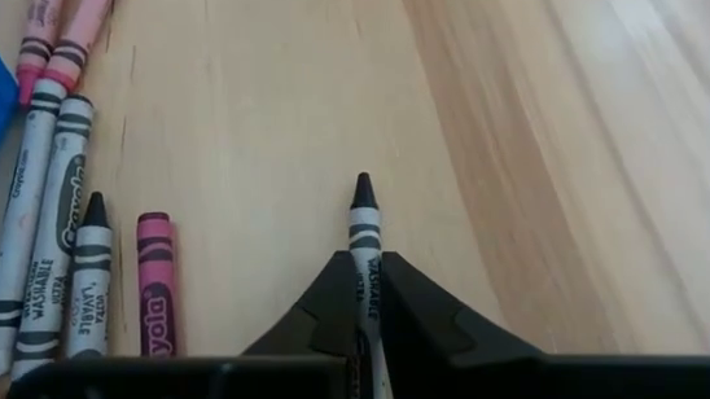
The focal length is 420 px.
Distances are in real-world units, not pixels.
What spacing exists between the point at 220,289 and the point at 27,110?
0.083 meters

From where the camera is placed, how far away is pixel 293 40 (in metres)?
0.140

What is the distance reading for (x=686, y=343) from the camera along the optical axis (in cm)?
11.6

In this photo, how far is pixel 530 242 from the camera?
122 millimetres

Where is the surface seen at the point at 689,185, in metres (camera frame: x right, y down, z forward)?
(0.101, -0.004, 0.132)

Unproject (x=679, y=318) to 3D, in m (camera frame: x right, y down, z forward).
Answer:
(0.087, 0.032, 0.118)

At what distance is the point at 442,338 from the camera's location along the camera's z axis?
0.214 feet

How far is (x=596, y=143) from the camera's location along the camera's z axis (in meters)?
0.135

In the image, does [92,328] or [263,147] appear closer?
[92,328]

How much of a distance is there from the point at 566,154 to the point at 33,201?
15.4 centimetres

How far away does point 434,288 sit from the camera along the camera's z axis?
0.084 m

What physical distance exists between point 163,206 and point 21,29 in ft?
0.277

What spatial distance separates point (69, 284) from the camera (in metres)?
0.106

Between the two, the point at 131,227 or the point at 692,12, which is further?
the point at 692,12

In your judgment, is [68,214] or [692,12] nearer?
[68,214]

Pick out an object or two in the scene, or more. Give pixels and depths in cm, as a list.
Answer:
- grey crayon [364,251]: 10.5 cm

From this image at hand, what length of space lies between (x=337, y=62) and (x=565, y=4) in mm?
86

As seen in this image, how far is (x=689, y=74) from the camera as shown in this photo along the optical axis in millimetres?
147
